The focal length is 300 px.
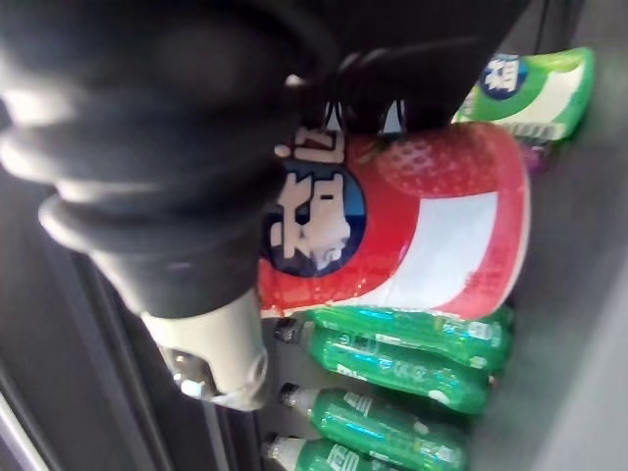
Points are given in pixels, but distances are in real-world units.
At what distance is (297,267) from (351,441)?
1.045 feet

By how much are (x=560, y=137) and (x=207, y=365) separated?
23.8cm

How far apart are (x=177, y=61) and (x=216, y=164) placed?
15 millimetres

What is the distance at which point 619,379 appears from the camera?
11.2 cm

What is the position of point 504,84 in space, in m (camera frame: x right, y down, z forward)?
(0.129, -0.105, 0.191)

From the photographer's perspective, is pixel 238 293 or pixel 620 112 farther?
pixel 620 112

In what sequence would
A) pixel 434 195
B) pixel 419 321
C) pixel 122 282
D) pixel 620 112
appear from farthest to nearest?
pixel 419 321, pixel 620 112, pixel 434 195, pixel 122 282

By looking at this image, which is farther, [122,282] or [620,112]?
[620,112]

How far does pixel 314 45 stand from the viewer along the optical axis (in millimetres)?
56

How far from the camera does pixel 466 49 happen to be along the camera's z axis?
0.222 ft

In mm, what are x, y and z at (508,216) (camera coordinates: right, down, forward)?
(56, -9, 82)

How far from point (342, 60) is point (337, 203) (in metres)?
0.036

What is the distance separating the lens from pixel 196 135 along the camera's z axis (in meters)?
0.047

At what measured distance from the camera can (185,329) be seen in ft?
0.230

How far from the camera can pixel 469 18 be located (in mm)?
59

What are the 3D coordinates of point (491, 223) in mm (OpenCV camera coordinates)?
(52, -7, 83)

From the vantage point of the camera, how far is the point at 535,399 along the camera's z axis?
0.181 meters

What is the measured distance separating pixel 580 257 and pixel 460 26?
6.00 inches

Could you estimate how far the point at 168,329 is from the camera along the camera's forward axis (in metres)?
0.070

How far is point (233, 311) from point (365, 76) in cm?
6.7

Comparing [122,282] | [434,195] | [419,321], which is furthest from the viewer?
[419,321]

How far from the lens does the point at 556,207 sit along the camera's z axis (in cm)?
19.1
